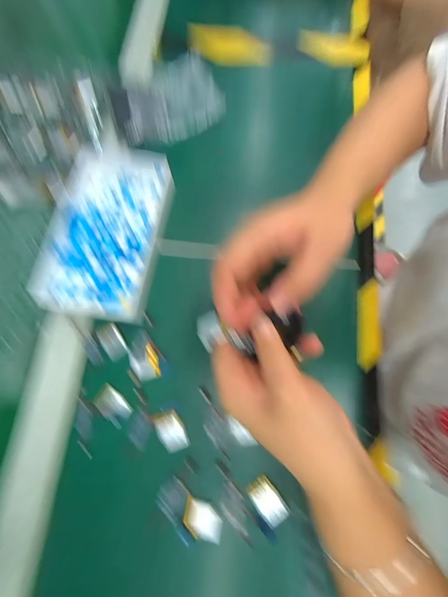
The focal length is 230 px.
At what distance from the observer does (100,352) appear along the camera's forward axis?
23.9cm

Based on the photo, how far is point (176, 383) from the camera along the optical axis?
0.232m

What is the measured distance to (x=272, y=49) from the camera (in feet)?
1.067

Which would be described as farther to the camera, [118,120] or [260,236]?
[118,120]

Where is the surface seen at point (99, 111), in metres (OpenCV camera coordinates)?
(-0.161, -0.241, 0.302)

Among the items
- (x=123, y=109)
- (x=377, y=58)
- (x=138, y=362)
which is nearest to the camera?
(x=138, y=362)

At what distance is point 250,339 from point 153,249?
0.158 meters

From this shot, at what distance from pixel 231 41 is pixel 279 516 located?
55.7 centimetres

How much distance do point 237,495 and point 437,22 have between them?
0.724 metres

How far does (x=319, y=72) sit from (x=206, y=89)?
166 mm

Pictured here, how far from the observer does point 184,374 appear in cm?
23.7

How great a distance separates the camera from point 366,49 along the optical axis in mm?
319

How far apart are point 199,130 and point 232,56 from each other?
0.456ft

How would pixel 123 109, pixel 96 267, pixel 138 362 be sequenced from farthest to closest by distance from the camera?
pixel 123 109
pixel 96 267
pixel 138 362

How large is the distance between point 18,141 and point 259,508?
0.497m

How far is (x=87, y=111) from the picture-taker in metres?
0.299

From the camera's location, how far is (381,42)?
1.545 ft

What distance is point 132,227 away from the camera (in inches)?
10.61

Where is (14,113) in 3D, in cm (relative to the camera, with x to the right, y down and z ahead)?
(-29.5, -26.0, 32.9)

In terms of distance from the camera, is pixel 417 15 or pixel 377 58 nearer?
pixel 417 15

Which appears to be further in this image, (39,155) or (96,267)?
(39,155)

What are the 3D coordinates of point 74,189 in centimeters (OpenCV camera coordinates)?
(-17.2, -12.6, 27.0)

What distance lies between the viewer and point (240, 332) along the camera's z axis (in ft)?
0.545
